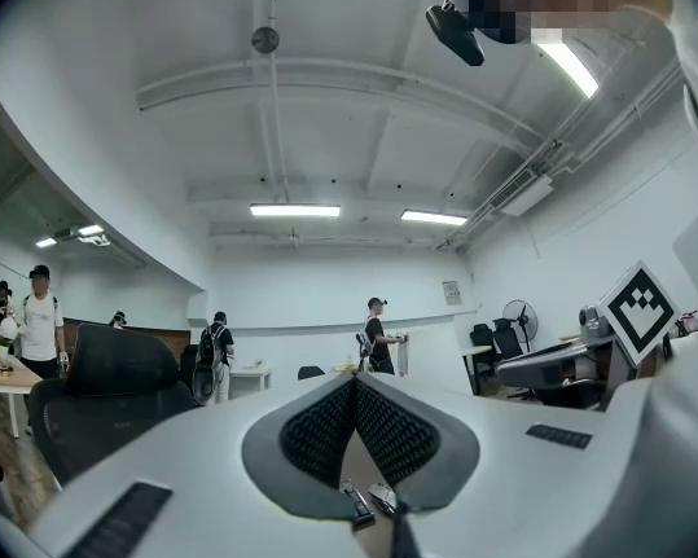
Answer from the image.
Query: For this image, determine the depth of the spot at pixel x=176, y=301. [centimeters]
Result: 321.1 cm.
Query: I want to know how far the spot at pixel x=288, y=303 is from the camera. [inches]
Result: 143.9 in, roughly.
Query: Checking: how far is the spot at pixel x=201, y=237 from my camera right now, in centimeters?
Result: Approximately 304.4 cm.
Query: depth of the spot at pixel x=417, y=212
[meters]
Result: 2.781 m, roughly.
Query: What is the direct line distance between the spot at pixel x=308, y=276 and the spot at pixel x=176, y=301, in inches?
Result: Somewhere around 109.3 in.
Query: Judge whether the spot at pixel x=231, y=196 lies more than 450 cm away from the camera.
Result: No
